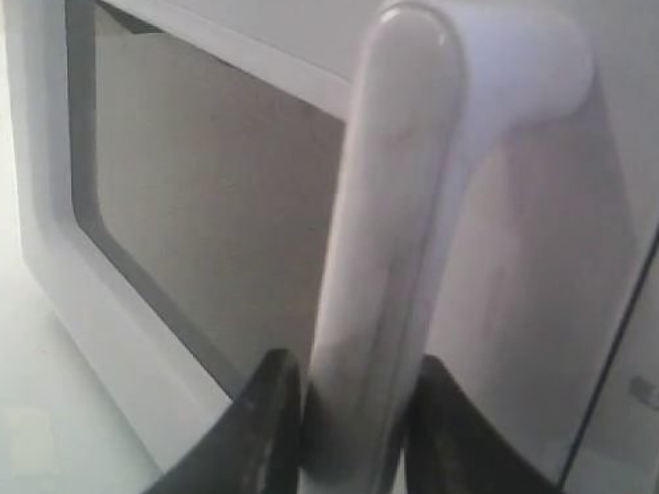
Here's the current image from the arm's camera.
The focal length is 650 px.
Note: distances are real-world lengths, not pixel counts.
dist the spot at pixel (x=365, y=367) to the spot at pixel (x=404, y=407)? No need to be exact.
1 centimetre
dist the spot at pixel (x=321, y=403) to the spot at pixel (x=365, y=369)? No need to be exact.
1 centimetre
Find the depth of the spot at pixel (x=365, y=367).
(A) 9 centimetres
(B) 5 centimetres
(A)
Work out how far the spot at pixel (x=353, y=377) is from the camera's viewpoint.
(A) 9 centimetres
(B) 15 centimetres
(A)
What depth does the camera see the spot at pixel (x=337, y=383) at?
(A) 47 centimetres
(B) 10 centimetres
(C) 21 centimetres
(B)
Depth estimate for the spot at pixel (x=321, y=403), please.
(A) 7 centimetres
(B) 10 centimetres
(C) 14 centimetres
(B)
